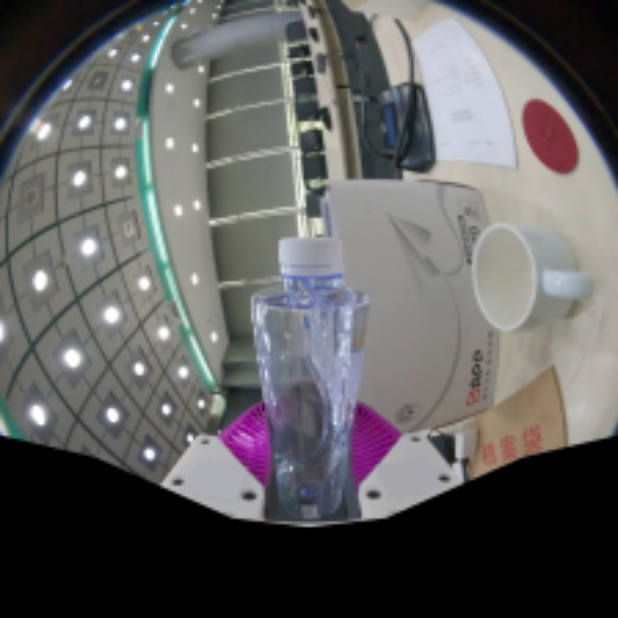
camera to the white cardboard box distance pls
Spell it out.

twenty-four centimetres

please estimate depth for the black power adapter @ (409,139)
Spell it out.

thirty-six centimetres

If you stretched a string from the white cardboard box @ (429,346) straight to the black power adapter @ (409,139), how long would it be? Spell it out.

forty centimetres

